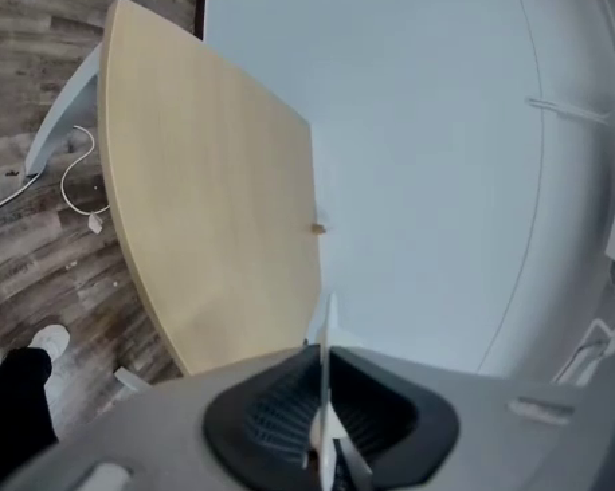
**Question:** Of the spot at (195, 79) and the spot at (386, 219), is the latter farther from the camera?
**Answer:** Yes.

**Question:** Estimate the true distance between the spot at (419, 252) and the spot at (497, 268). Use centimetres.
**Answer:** Approximately 58.6 centimeters.

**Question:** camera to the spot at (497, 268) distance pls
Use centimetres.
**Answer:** Approximately 101.6 centimeters.

